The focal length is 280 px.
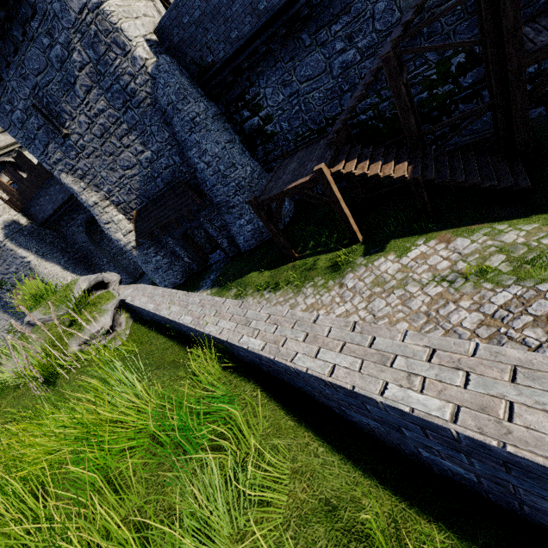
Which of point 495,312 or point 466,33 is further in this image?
point 466,33

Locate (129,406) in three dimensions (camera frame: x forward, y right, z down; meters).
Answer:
(2.71, -1.42, 1.30)

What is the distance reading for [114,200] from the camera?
1659 cm

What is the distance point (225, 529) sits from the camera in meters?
1.77

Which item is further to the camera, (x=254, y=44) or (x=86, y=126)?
(x=86, y=126)

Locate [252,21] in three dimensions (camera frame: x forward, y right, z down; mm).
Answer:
(10488, -835, -9585)

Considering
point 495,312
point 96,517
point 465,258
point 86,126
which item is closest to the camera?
point 96,517

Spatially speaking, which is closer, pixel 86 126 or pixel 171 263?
pixel 86 126

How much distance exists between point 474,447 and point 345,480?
3.50 feet

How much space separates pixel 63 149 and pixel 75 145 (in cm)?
94

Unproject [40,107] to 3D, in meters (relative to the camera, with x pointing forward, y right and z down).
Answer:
(13.41, -11.29, -8.07)

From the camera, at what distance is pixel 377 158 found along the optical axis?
9.06m

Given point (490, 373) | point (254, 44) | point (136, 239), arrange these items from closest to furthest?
point (490, 373), point (254, 44), point (136, 239)

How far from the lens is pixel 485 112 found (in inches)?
312

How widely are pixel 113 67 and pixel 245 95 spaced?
5640mm

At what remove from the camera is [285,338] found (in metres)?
2.41

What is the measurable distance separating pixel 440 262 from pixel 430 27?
8.32 m

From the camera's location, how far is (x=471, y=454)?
146cm

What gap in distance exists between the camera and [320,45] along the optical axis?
10712 mm

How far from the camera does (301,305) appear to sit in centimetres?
985

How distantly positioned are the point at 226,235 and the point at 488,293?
529 inches

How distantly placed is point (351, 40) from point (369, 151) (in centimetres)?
463

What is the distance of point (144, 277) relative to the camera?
25.8m
